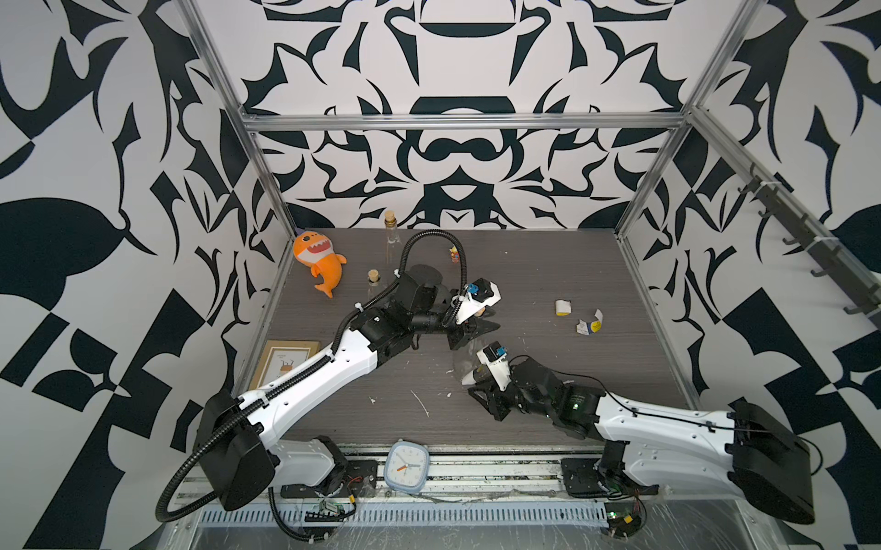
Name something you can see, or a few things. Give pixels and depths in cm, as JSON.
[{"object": "small clear bottle with cork", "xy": [374, 275], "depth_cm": 76.5}, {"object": "white slotted cable duct", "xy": [541, 514], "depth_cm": 72.1}, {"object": "orange shark plush toy", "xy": [323, 262], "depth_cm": 106.1}, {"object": "black corrugated cable hose", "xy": [300, 375], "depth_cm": 45.3}, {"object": "green circuit board", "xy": [624, 519], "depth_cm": 71.9}, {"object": "wooden picture frame", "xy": [277, 356], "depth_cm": 92.3}]
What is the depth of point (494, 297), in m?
0.589
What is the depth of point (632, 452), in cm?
63.9
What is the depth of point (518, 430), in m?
0.825
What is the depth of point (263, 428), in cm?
40.9
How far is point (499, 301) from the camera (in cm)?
60.2
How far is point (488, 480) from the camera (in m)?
0.763
